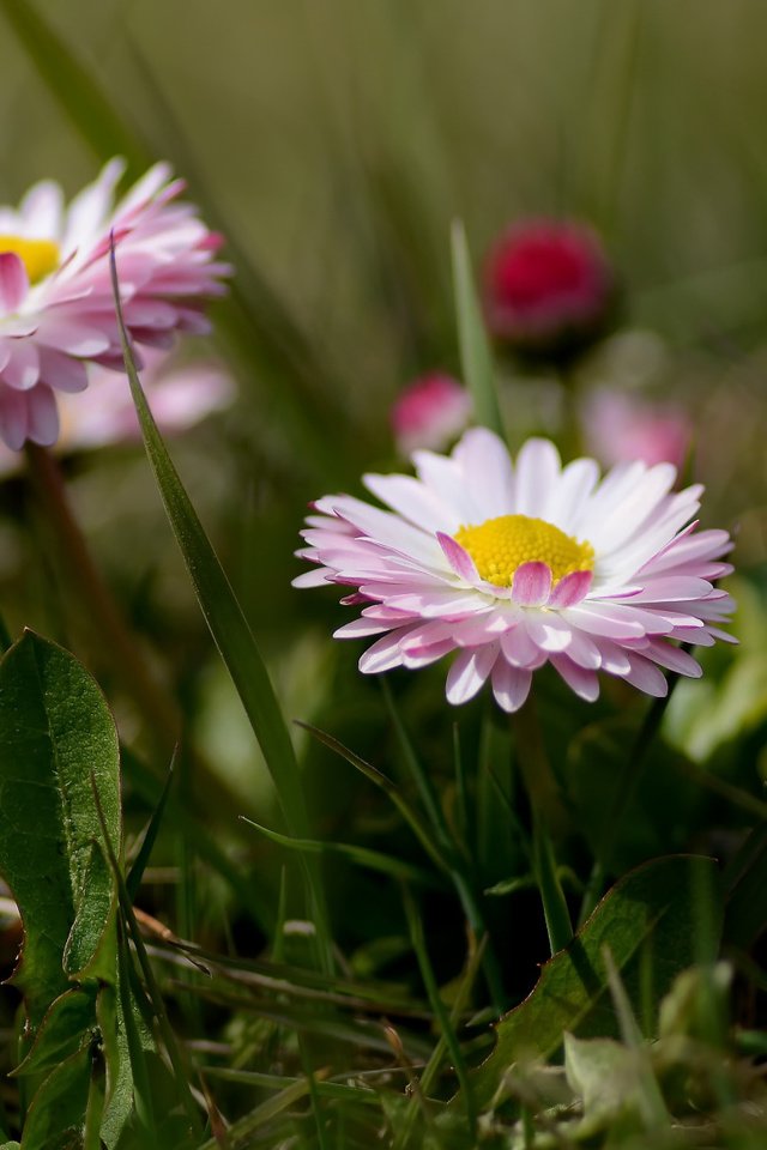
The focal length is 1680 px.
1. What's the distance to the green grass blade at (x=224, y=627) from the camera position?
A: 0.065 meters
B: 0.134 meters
B
